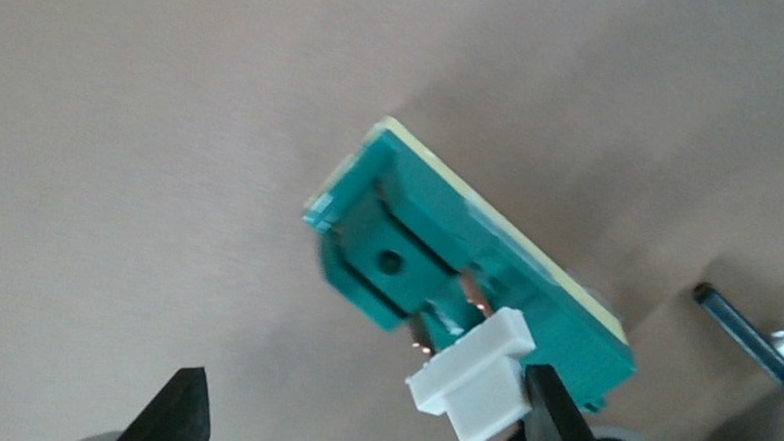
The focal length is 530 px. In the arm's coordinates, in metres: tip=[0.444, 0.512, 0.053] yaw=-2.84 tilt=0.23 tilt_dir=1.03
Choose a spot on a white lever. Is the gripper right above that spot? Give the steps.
White lever: at (473, 377)
Going straight down, the gripper lands at: (394, 296)
Gap right in the picture ≈ 0.033 m
Gap up in the picture ≈ 0.006 m (as if seen from straight overhead; perspective puts the point's pixel below the landing spot)
Picture right, in the arm's axes = (cos(yaw), sin(yaw)) = (cos(-2.84), sin(-2.84)) = (-0.955, -0.297)
Picture up, in the arm's axes = (-sin(yaw), cos(yaw)) = (0.297, -0.955)
Move = gap right * picture right + gap up * picture up = 0.033 * (-0.955, -0.297) + 0.006 * (0.297, -0.955) = (-0.030, -0.016) m
New position = tip + move = (0.444, 0.512) + (-0.030, -0.016) = (0.414, 0.496) m
Distance to move = sqrt((-0.030)^2 + (-0.016)^2) = 0.034 m
Lined up (within 0.02 m)? 0.034 >= 0.02, so no
